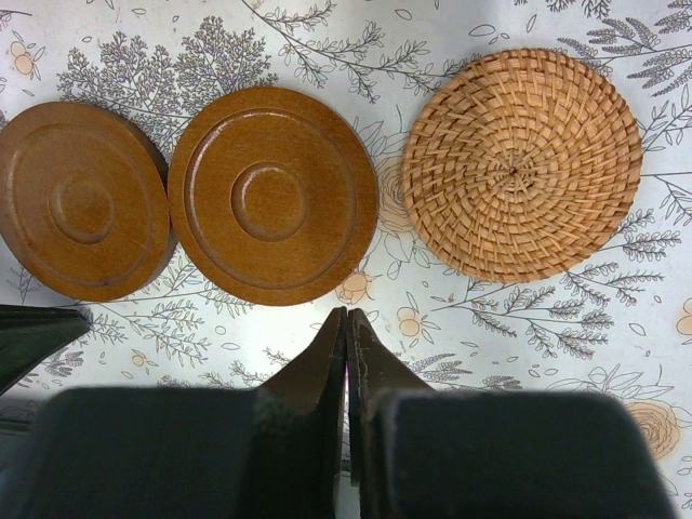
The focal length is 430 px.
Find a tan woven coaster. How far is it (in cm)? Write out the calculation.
Pixel: (523, 162)
Edges: (444, 263), (596, 73)
Size in the image = √((596 − 444)² + (263 − 73)²) = 243 px
Physical size ≈ 10.6 cm
Depth = focal length × physical size / size in the image = 430 × 10.6 / 243 = 18.8 cm
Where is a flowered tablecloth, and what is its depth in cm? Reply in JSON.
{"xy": [606, 358], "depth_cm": 21.8}
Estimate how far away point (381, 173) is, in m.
0.211
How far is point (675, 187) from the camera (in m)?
0.193
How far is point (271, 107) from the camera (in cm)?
19.8
